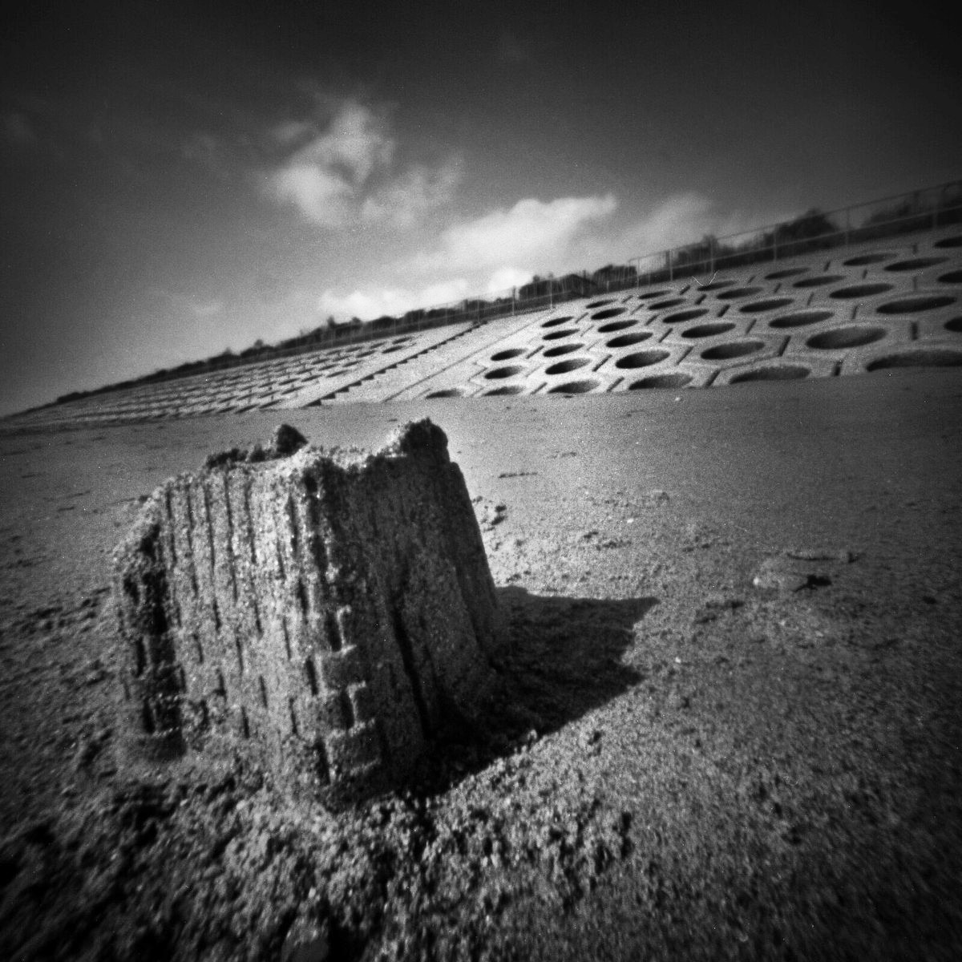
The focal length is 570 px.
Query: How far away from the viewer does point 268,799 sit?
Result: 64.7 centimeters
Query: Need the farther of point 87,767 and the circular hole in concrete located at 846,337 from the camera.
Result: The circular hole in concrete located at 846,337
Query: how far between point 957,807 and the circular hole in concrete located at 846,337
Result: 352.6 centimeters
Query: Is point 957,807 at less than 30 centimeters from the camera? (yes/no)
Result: No
